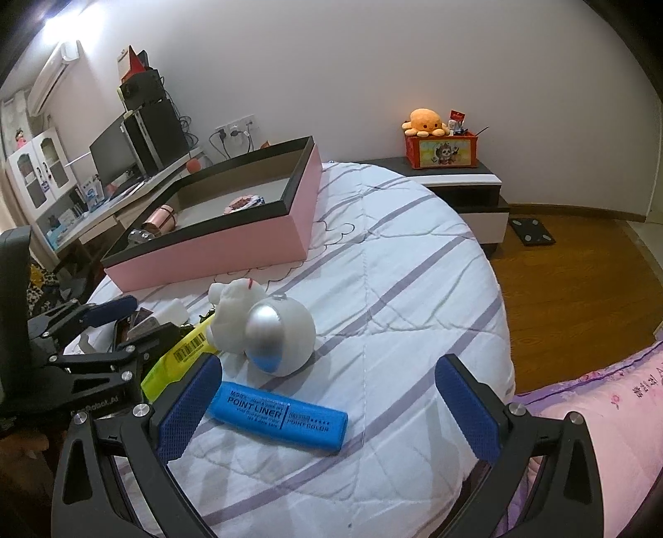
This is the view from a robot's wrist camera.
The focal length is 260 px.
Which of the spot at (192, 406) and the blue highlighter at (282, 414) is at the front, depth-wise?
The spot at (192, 406), by the look of it.

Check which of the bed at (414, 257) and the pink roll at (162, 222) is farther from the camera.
The pink roll is more distant.

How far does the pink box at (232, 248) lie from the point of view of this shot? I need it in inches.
8.7 inches.

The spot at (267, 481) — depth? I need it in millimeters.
It's about 100 millimeters away.

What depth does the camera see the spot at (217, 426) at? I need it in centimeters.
12.8 centimeters.

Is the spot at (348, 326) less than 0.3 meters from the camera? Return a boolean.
True

